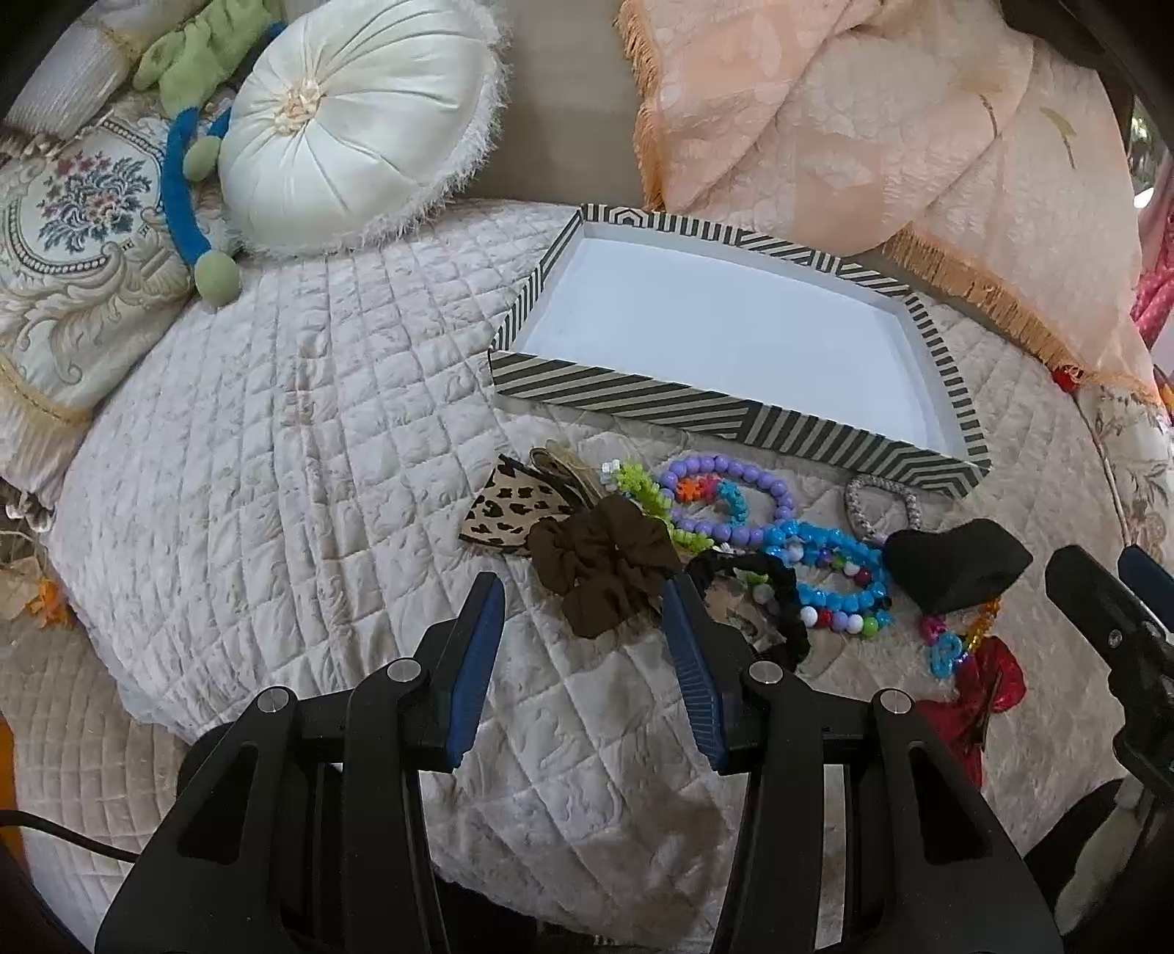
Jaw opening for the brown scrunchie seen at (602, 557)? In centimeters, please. 5.2 cm
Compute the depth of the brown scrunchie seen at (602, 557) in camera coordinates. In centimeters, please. 16.9 cm
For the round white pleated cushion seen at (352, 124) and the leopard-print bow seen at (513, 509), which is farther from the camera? the round white pleated cushion
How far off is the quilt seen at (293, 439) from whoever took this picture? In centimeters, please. 25.0 cm
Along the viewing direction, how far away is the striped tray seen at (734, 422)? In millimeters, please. 236 mm
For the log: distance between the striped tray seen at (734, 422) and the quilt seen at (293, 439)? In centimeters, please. 26.9 cm
